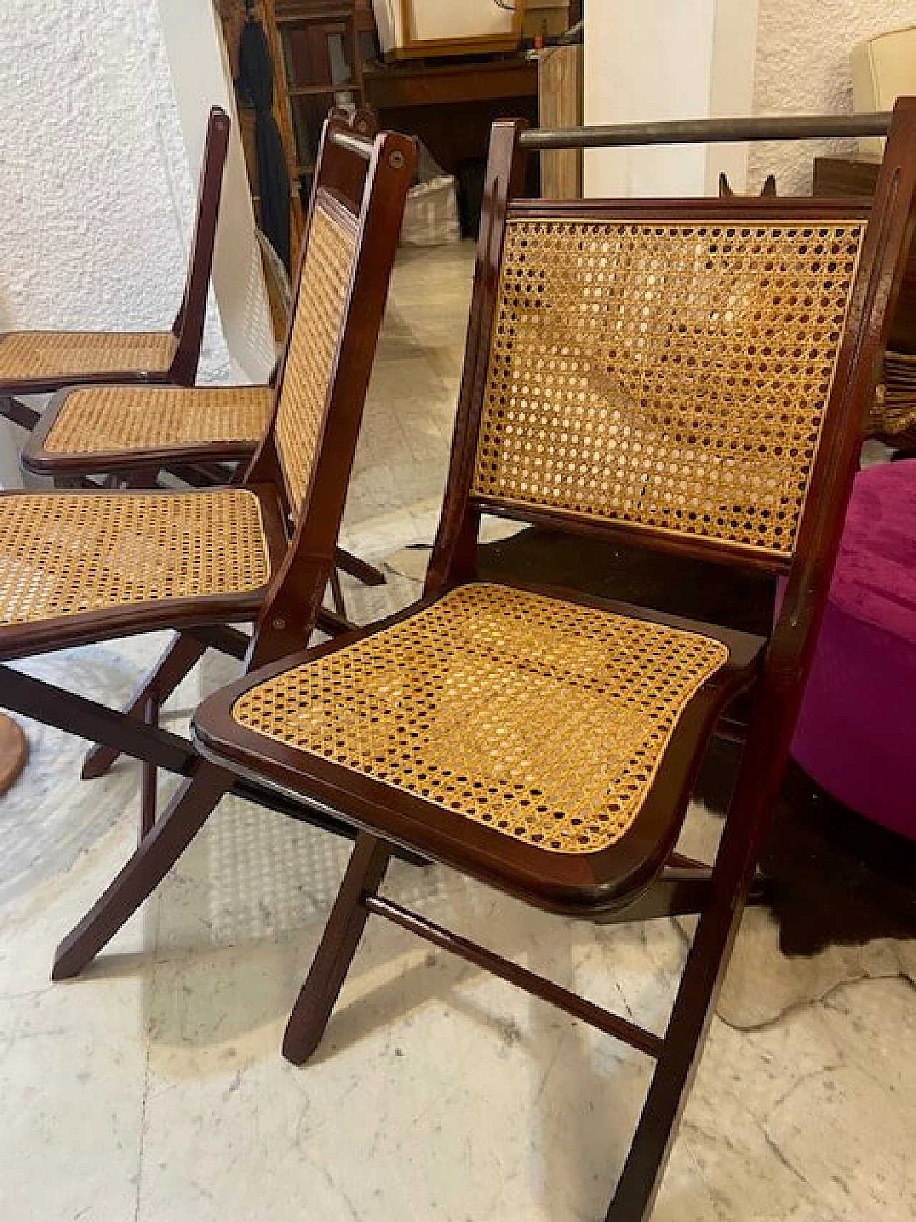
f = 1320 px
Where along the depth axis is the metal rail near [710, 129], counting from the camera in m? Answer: Along the camera's viewing axis, the metal rail near [710, 129] is 1.22 metres out.
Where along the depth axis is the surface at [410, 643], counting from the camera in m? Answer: Along the camera's viewing axis, the surface at [410, 643] is 1.30 metres out.
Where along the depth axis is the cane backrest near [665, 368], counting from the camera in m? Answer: Along the camera's viewing axis, the cane backrest near [665, 368] is 1.32 metres out.
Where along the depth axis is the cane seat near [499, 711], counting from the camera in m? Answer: Along the camera's viewing axis, the cane seat near [499, 711] is 1.19 metres out.
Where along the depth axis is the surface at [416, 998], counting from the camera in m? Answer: Along the camera's viewing axis, the surface at [416, 998] is 1.49 metres out.
